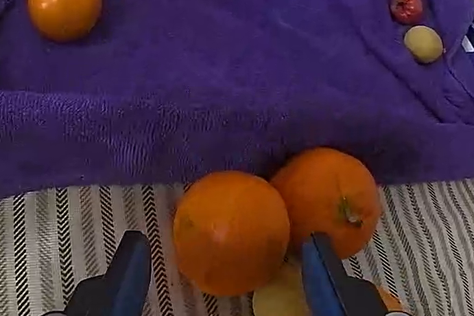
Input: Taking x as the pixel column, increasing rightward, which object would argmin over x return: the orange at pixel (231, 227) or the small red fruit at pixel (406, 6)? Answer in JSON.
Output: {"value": "the orange"}
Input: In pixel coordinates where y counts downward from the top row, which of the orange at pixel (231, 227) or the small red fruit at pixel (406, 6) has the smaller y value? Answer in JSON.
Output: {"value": "the small red fruit"}
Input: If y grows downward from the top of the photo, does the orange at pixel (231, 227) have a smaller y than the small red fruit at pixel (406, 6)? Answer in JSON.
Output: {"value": "no"}
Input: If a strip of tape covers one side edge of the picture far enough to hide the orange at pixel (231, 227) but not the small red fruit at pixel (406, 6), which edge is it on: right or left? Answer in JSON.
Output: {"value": "left"}
